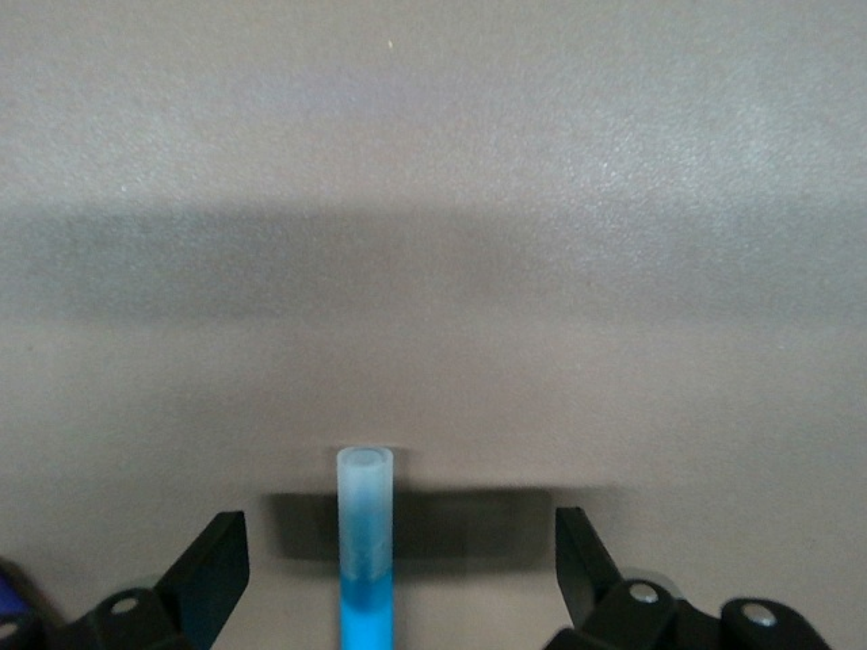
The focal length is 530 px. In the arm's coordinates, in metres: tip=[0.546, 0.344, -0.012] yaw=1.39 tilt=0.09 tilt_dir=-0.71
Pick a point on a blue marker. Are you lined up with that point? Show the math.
Blue marker: at (366, 467)
Where the gripper would land: (402, 517)
Offset right in the picture ≈ -0.008 m
Offset up in the picture ≈ 0.025 m
Picture right, in the arm's axes = (cos(yaw), sin(yaw)) = (cos(1.39), sin(1.39)) = (0.180, 0.984)
Picture up, in the arm's axes = (-sin(yaw), cos(yaw)) = (-0.984, 0.180)
Move = offset right * picture right + offset up * picture up = -0.008 * (0.180, 0.984) + 0.025 * (-0.984, 0.180) = (-0.026, -0.003) m
Target = tip + move = (0.546, 0.344) + (-0.026, -0.003) = (0.520, 0.341) m
Length of the move = sqrt((-0.026)^2 + (-0.003)^2) = 0.026 m
Lined up (within 0.02 m)? 0.026 >= 0.02, so no
